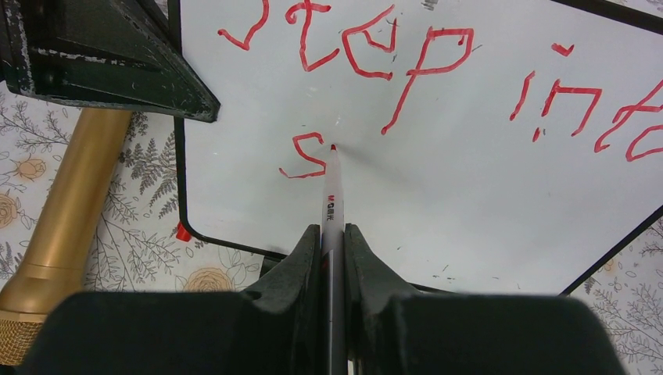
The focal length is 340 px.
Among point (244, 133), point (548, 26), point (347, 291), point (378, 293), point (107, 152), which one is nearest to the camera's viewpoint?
point (378, 293)

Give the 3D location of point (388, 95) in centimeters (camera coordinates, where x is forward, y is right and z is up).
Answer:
(17.6, 2.8, 5.0)

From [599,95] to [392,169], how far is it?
0.361 feet

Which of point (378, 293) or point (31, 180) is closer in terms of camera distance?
point (378, 293)

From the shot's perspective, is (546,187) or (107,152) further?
(107,152)

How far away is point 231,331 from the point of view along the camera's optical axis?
0.035 meters

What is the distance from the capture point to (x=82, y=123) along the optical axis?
0.250 metres

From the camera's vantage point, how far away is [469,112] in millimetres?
178

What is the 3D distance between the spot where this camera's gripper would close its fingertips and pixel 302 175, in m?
0.073

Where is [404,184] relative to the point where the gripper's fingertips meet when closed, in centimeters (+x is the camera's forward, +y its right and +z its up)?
(6.2, 4.4, 2.2)

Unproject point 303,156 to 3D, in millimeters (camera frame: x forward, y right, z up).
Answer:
(205, -19, 21)

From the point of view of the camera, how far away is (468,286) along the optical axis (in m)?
0.266

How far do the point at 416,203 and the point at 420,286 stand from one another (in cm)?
8.7

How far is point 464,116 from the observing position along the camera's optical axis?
17.9 centimetres

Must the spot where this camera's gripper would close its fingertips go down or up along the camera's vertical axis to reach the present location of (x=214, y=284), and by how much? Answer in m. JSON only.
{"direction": "down", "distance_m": 0.057}

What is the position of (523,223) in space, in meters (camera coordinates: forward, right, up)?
(0.221, 0.124, -0.021)

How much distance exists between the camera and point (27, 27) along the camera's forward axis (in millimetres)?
137

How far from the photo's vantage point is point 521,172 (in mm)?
197

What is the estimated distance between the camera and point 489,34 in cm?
15.4

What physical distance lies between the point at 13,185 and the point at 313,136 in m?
0.254

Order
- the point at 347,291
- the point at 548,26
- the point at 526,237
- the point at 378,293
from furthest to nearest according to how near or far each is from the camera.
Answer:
the point at 526,237 → the point at 548,26 → the point at 347,291 → the point at 378,293

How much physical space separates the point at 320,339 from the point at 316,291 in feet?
0.043

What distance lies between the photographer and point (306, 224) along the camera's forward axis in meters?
0.240

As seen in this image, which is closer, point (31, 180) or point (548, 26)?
point (548, 26)

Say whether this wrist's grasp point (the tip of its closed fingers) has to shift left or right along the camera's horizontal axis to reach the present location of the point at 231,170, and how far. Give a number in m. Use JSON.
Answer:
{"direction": "left", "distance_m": 0.065}

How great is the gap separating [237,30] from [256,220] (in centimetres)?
12.7

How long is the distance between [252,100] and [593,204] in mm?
214
